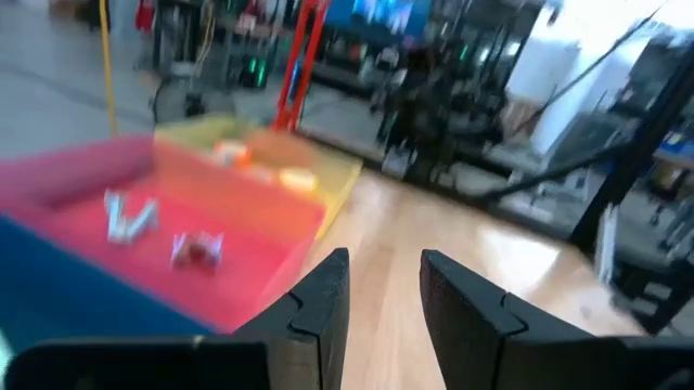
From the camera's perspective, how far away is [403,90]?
22.96 inches

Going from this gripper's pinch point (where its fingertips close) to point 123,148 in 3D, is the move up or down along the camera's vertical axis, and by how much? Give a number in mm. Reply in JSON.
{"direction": "up", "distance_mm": 76}

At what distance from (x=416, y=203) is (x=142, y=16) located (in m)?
4.717

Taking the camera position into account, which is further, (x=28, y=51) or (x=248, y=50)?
(x=248, y=50)

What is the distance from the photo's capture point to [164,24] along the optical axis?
3.917 metres

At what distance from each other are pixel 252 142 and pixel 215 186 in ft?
0.680

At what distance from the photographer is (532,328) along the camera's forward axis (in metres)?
0.060

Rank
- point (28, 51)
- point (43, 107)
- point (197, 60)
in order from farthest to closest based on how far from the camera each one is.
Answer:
point (197, 60)
point (28, 51)
point (43, 107)

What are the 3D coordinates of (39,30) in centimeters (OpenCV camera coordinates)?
(-355.2, -193.2, 399.0)

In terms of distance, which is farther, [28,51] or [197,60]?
[197,60]

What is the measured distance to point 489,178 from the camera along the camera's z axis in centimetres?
99.9

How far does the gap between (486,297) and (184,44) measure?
4.754 m

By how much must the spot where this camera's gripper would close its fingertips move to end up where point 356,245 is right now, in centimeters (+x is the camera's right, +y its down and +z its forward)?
(-0.1, 4.3, 36.5)

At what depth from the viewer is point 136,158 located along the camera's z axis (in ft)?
1.370

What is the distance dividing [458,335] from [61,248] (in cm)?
26.8

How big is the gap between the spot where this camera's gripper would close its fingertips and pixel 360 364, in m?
0.225

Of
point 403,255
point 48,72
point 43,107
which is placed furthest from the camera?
point 48,72

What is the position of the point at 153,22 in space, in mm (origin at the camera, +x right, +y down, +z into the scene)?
(-2213, -2000, 3921)

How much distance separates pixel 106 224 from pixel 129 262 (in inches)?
5.51

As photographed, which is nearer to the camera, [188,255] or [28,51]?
[188,255]

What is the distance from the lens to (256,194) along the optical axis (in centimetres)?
41.3

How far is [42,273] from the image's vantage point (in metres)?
0.245

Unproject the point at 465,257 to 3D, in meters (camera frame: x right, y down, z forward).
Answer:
(0.178, 0.089, 0.537)

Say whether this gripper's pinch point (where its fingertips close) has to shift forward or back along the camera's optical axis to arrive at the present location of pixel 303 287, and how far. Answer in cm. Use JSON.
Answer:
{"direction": "back", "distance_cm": 3.2}

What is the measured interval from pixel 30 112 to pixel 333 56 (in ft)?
7.878

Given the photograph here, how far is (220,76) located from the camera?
4.346 metres

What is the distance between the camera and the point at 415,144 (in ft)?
2.490
